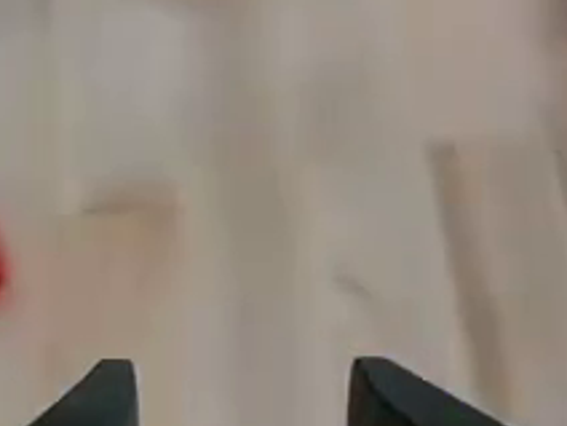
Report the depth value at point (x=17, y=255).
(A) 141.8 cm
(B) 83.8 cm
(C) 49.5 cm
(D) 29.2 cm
D

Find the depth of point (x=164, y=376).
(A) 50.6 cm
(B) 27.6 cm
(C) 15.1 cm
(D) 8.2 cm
B

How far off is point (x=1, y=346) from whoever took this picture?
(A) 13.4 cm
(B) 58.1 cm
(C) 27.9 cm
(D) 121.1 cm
C

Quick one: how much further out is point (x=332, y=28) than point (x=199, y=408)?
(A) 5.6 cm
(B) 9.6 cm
A

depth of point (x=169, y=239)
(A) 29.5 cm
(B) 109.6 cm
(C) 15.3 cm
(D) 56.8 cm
A

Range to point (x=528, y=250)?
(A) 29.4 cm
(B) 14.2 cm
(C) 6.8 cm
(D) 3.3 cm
A

